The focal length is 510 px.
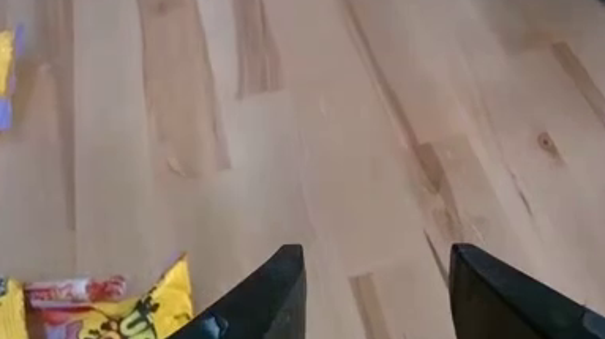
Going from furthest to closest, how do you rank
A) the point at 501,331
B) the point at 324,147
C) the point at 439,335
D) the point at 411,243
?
the point at 324,147, the point at 411,243, the point at 439,335, the point at 501,331

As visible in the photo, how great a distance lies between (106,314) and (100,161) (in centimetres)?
10.2

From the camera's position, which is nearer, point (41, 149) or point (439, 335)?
point (439, 335)

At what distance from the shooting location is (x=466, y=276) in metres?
0.093

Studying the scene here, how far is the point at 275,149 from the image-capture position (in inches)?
11.58

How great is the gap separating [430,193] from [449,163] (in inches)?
0.87

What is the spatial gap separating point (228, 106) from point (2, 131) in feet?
0.447

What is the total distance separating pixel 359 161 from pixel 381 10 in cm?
12.2

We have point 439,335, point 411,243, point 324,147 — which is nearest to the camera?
point 439,335

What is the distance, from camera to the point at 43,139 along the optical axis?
0.315m

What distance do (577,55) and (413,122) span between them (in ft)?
0.379

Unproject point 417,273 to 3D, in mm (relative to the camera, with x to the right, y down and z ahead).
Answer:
(56, 51, 245)

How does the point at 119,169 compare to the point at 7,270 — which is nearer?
the point at 7,270

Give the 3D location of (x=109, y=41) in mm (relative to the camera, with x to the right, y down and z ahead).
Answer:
(-127, -85, 355)

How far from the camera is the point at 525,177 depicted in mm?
267

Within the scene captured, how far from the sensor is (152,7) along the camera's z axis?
14.56 inches

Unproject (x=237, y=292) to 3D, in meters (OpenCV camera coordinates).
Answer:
(-0.010, 0.019, 0.081)

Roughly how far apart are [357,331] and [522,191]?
0.113m

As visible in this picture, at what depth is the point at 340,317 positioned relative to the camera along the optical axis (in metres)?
0.238

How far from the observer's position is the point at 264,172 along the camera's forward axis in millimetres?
286

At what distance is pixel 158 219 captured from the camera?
0.910 ft

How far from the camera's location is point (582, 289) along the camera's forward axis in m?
0.232

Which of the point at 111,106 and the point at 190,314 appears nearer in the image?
the point at 190,314
